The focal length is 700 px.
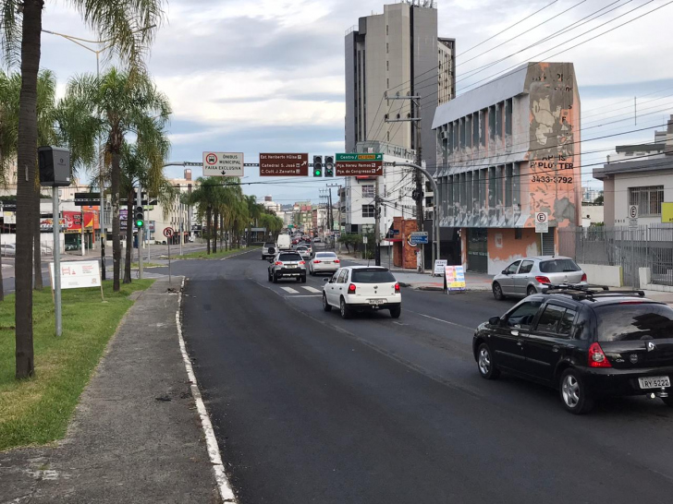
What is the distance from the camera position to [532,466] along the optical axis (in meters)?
6.95

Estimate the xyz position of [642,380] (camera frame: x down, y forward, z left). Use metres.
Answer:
(1.60, 8.67, -3.81)

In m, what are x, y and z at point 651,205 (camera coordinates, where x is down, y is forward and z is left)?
(-2.61, 38.94, -17.57)

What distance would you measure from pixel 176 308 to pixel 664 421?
18.7m

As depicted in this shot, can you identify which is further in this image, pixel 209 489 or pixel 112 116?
pixel 112 116

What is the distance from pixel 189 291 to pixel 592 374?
89.5 ft

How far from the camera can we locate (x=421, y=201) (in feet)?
141

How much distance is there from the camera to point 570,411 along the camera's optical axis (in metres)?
9.15

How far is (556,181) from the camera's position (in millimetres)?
39125

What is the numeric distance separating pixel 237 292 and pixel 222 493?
89.4ft

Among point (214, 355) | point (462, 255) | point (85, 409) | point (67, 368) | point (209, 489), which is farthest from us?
point (462, 255)

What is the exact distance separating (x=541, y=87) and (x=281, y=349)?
2815 centimetres

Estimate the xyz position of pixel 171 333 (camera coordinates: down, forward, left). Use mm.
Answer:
(2096, 17875, 4228)

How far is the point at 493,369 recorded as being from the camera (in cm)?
1139

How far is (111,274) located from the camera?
2079 inches

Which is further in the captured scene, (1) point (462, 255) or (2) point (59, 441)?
(1) point (462, 255)

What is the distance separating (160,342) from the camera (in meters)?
16.1

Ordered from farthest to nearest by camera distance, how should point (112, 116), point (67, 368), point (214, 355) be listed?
point (112, 116), point (214, 355), point (67, 368)

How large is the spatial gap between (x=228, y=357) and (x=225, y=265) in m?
50.5

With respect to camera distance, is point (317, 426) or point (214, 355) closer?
point (317, 426)

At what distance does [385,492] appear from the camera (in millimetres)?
6309

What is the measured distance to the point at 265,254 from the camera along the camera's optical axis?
79.4 metres

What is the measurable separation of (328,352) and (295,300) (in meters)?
13.8
